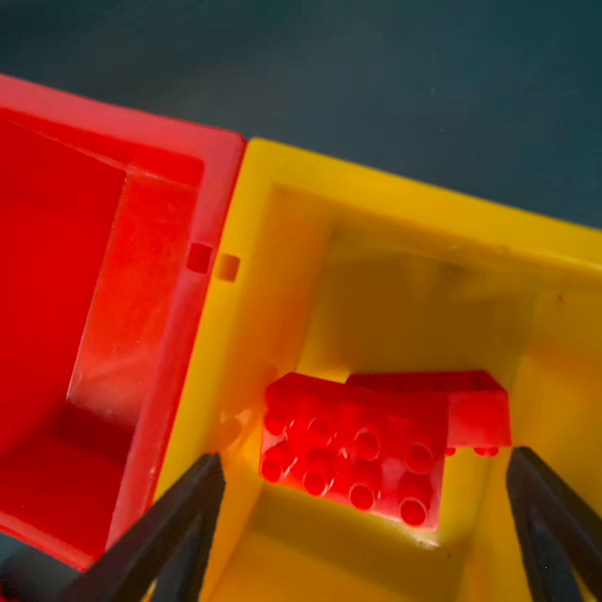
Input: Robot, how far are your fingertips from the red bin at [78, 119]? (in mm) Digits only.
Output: 127
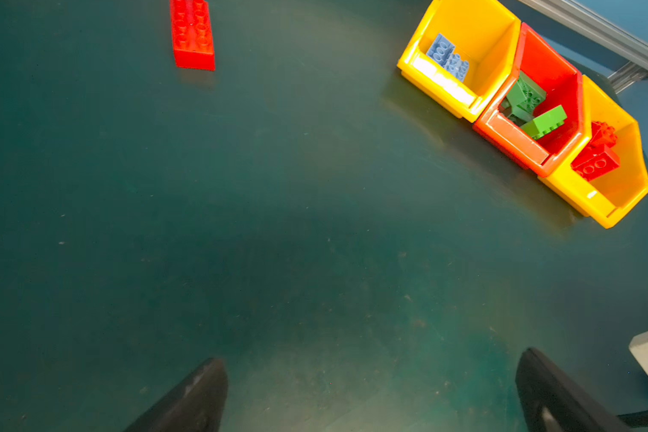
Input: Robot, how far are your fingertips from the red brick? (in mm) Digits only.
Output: 301
